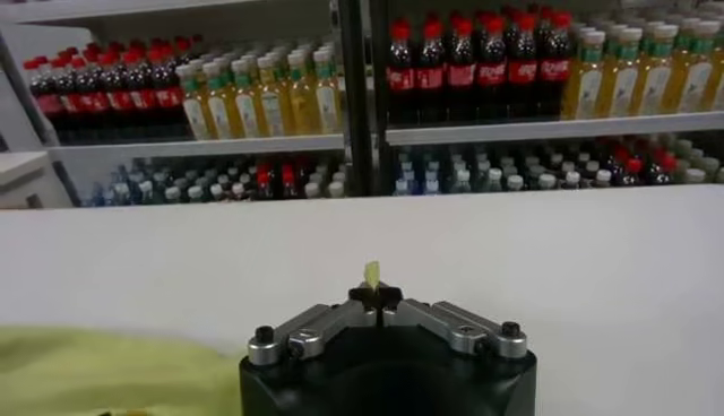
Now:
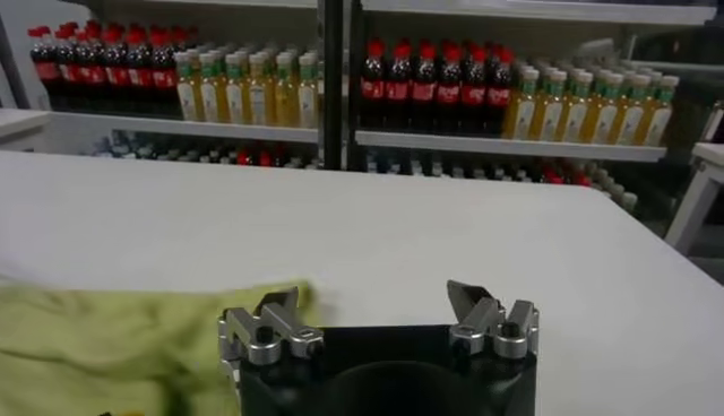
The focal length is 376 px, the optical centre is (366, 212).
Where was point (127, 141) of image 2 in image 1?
[142, 168]
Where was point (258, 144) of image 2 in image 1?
[280, 155]
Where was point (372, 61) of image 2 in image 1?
[398, 47]
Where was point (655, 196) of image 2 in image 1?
out of view
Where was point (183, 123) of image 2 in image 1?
[195, 144]
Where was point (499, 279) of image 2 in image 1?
[663, 379]
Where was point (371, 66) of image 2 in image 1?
[397, 52]
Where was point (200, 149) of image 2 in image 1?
[219, 167]
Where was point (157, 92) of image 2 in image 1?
[164, 112]
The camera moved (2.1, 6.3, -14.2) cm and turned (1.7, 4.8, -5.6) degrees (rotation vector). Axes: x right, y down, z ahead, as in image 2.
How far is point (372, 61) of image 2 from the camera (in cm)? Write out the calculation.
In image 1: (398, 47)
Lens distortion: small
Corrected for the turn = (398, 47) rotated by (-1.7, -4.8, 5.6) degrees = (381, 63)
Disparity in x = 381 - 372 = 9 px, too small to triangulate
Estimated depth ≈ 102.6 cm
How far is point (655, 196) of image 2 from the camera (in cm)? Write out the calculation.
In image 1: out of view, so can't triangulate
Estimated depth ≈ 109.9 cm
